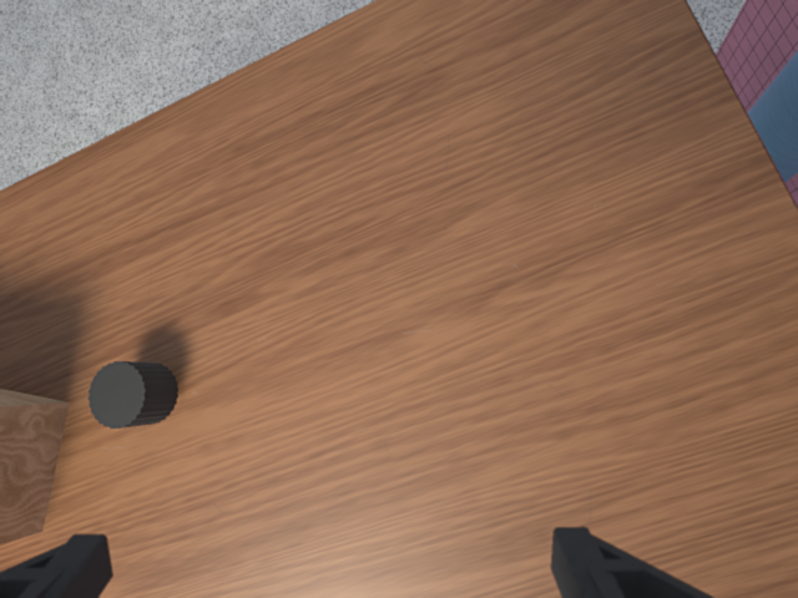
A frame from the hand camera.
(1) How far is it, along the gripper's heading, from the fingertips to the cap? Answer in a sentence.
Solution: That'd be 18.7cm.
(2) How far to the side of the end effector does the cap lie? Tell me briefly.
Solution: Best guess: 13.0cm to the left.
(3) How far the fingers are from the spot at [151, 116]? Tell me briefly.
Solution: Looks like 33.6cm.
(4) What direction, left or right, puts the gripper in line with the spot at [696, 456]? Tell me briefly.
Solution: Right, no doubt.
